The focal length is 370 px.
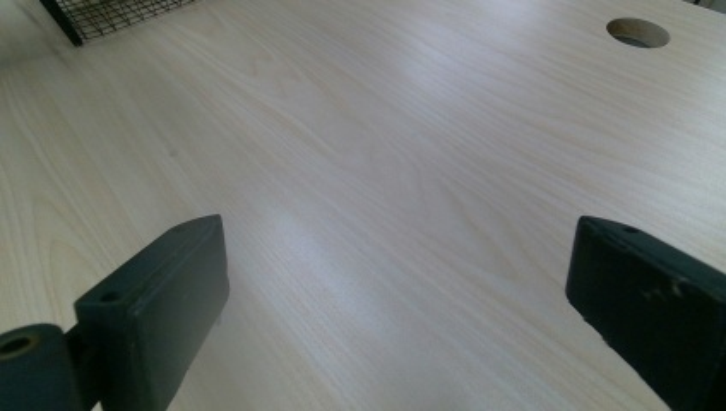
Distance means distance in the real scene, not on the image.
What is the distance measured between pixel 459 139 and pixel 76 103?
282 mm

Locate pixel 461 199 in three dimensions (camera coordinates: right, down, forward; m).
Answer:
(0.057, -0.003, 0.216)

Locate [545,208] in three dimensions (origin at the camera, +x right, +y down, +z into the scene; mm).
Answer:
(104, 2, 211)

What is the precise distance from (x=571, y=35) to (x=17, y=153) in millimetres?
430

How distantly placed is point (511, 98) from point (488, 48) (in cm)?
6.5

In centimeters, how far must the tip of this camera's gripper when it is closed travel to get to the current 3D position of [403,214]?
9.9

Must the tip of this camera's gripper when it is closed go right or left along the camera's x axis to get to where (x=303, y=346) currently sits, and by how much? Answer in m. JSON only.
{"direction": "left", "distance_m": 0.035}

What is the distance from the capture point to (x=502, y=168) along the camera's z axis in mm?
229

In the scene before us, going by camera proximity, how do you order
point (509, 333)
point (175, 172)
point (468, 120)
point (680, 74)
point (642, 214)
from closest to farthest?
point (509, 333)
point (642, 214)
point (175, 172)
point (468, 120)
point (680, 74)

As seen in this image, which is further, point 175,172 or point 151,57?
point 151,57

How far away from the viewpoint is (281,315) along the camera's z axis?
0.579 ft

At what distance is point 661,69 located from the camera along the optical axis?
287mm

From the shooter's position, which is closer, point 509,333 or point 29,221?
point 509,333

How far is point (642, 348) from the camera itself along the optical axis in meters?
0.073

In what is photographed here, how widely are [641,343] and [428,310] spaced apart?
0.356ft

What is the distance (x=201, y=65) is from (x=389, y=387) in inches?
10.99

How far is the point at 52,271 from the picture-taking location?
0.193 meters

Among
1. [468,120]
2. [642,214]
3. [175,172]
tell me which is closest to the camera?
[642,214]

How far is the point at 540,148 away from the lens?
0.239 meters

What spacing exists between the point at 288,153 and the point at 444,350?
0.490 ft

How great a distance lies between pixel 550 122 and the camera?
253 mm

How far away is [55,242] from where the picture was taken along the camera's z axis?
0.204 meters

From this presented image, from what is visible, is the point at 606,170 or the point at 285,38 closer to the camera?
the point at 606,170

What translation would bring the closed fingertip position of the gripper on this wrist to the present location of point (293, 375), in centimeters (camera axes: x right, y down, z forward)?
(-3.9, 6.7, 4.8)

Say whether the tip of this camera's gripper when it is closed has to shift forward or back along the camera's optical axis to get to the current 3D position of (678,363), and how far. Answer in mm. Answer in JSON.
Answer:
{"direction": "back", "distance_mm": 47}

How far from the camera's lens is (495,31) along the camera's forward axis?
323 mm

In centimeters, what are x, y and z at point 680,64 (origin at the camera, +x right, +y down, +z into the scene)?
(24.9, -11.0, 28.9)
